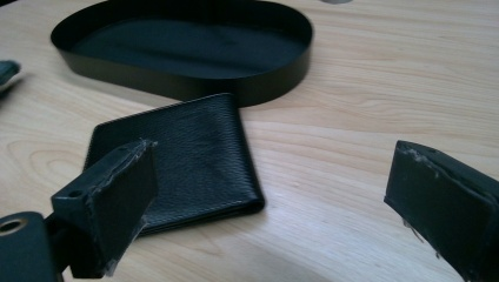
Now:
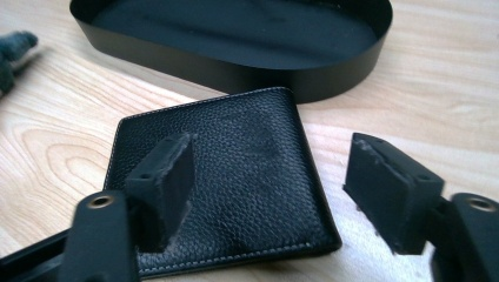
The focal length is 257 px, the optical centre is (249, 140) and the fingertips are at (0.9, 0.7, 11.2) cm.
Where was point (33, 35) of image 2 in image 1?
[17, 63]
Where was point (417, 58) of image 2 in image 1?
[339, 67]
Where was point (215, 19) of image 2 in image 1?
[179, 44]
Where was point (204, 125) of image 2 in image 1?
[164, 124]
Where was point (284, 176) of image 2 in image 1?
[224, 157]
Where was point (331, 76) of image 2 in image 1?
[267, 83]
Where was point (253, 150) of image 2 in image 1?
[202, 140]
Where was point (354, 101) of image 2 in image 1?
[288, 102]
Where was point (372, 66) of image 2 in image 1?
[303, 75]
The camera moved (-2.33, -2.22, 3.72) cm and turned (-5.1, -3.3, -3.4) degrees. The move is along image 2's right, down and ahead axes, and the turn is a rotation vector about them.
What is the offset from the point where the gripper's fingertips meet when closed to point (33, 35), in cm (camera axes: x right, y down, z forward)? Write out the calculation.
Same point in image 1: (17, 63)
Lens distortion: small
Corrected for the turn = (17, 63) rotated by (5.1, 3.3, 3.4) degrees = (41, 29)
Disparity in x = 41 - 33 = 8 px, too small to triangulate
Depth: about 23.2 cm
Right of the camera: about -19.7 cm
Down from the camera: about -9.6 cm
From the fingertips = (right, down, depth) - fingertips = (-19.7, -9.6, 23.2) - (0.9, 0.7, 11.2) = (-20.6, -10.3, 12.0) cm
Would closing now pinch that exact spot? no
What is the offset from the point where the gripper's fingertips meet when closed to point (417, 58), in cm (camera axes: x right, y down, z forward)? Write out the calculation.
Same point in image 1: (339, 67)
Lens distortion: small
Corrected for the turn = (339, 67) rotated by (5.1, 3.3, 3.4) degrees = (364, 46)
Disparity in x = 364 - 417 = -53 px
Pixels from centre = 364 - 249 = 115 px
Depth = (focal length * move right - pixels from centre * move ahead) / disparity = (257 * (-2.33) - 115 * 3.72) / (-53) = (-598.81 - 427.8) / (-53) = -1026.61 / (-53) = 19.4 cm
Right of the camera: about 12.8 cm
Down from the camera: about -6.3 cm
From the fingertips = (right, down, depth) - fingertips = (12.8, -6.3, 19.4) - (0.9, 0.7, 11.2) = (11.9, -7.0, 8.2) cm
Would closing now pinch that exact spot? no
